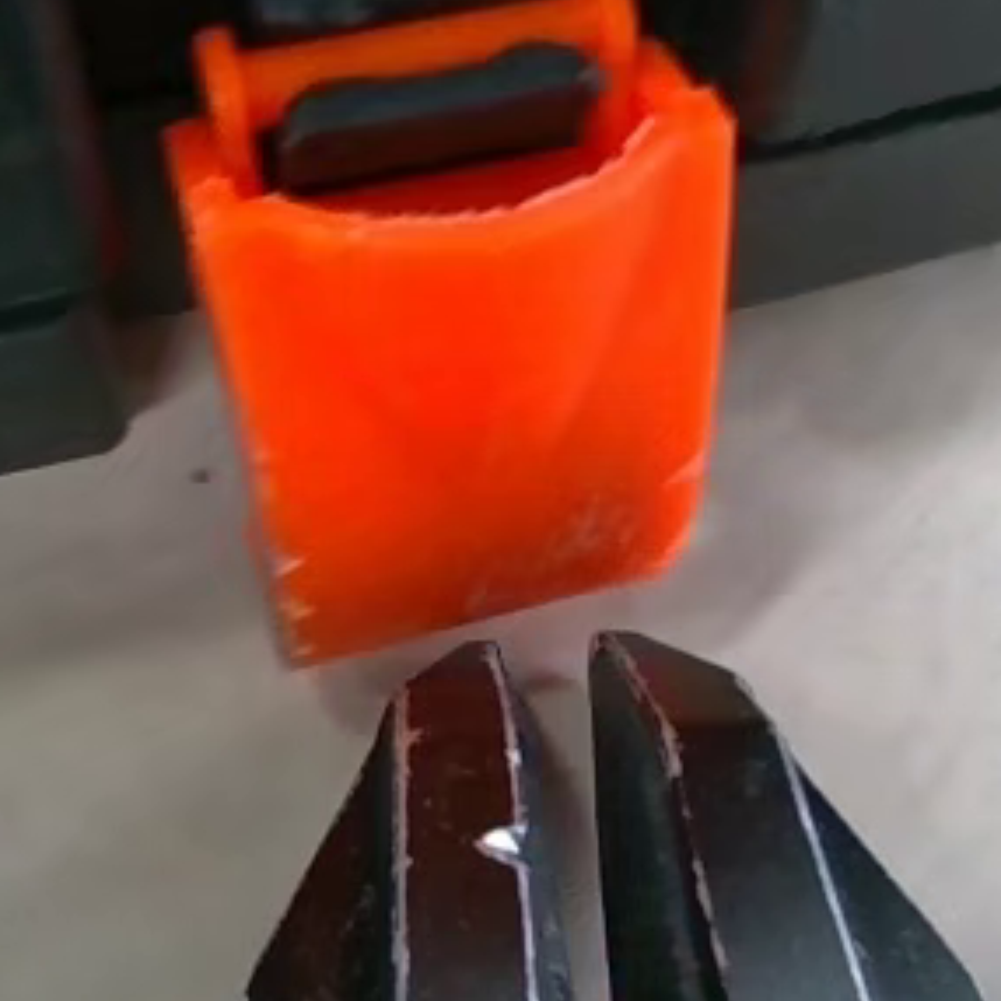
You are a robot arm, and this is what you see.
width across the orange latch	2.9 cm
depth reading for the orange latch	7.8 cm
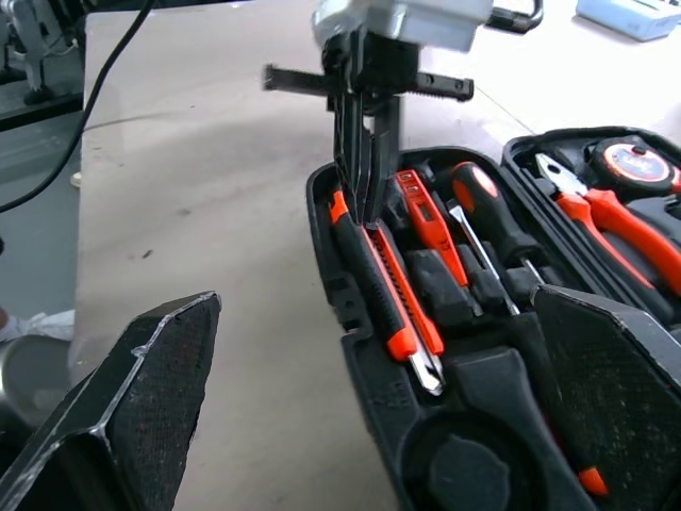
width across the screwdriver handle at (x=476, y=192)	2.3 cm
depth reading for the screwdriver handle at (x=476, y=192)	26.0 cm
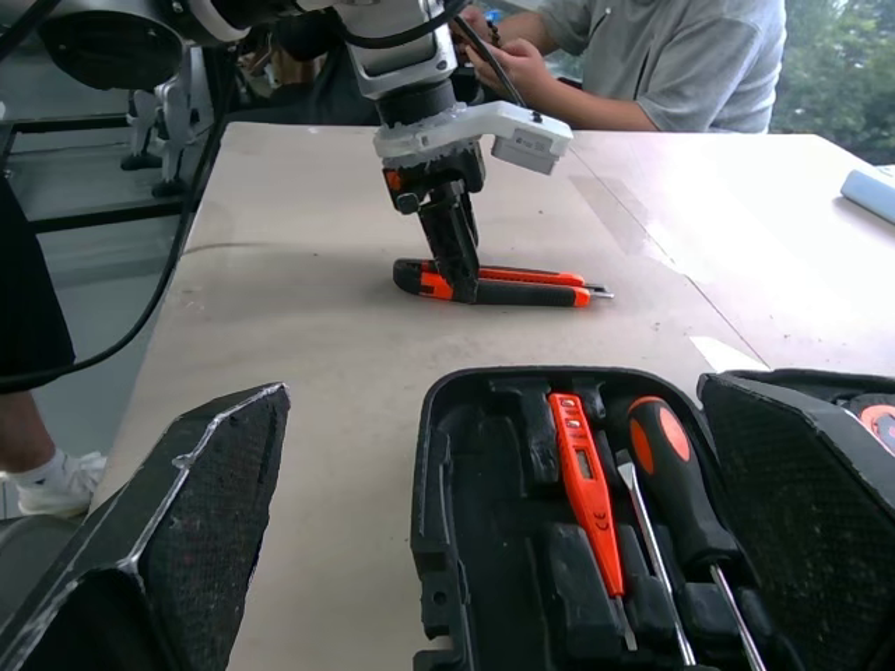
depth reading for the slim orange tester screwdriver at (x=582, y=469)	23.7 cm
